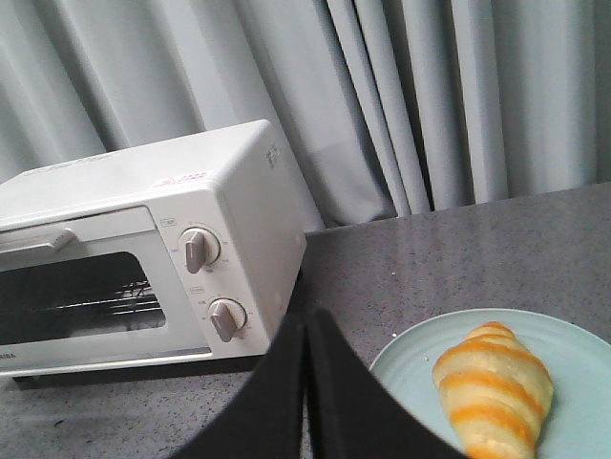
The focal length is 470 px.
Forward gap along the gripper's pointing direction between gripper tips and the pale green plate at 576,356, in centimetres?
21.4 cm ahead.

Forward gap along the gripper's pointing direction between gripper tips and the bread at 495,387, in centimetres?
16.6 cm ahead.

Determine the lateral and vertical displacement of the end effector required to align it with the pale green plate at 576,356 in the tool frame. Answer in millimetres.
It's 216 mm right and 164 mm down in the gripper's frame.

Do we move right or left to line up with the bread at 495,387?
Going by the photo, right.

